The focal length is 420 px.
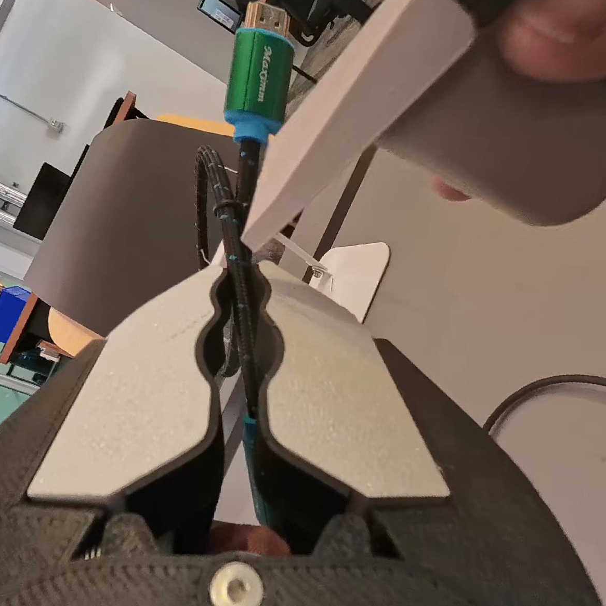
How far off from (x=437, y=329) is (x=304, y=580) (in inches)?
14.31

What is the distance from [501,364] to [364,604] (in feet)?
1.013

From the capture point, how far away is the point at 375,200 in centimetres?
59.4

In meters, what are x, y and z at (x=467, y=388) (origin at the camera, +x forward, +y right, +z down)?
(0.344, 0.119, 0.065)

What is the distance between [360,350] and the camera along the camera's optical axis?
94 millimetres

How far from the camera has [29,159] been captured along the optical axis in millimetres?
3894

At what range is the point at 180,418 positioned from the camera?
0.073 m

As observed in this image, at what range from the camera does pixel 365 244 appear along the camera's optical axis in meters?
0.564

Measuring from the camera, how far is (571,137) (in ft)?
0.298

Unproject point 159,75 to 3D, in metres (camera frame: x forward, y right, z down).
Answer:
(4.368, -1.618, -2.495)

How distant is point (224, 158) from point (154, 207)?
0.108 meters

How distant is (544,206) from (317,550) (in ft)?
0.268

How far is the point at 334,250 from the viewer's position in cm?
62.4

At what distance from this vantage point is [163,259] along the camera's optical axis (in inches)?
18.79

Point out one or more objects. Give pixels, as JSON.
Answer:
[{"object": "black braided HDMI cable", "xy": [236, 211]}, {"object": "dark cord", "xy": [603, 381]}]
